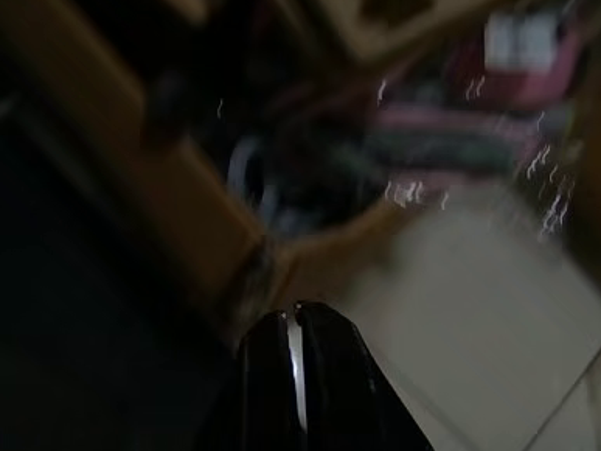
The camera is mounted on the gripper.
Between the surface at column 534, row 90 and the surface at column 457, row 112, what's the distance? Give it in inches. Answer in JSON.
Answer: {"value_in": 2}
Between the surface at column 342, row 321 and the surface at column 432, row 383, what's the distance? Give it in inches. Answer in JSON.
Answer: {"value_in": 26}
Between the surface at column 337, row 14 and the surface at column 542, row 445, what's the distance? Give it in inches. Answer in JSON.
Answer: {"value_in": 22}
The surface at column 457, row 112 is further than the surface at column 342, row 321 by how much? Give it in inches. Answer in JSON.
Answer: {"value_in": 13}
Could you estimate how much farther the surface at column 432, row 383 is from the camera than the surface at column 534, row 90? Give it in inches. Answer in JSON.
Answer: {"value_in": 12}
Camera-wise, the surface at column 542, row 445 or the surface at column 337, row 14, which is closer? Answer in JSON.
Answer: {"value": "surface at column 337, row 14"}
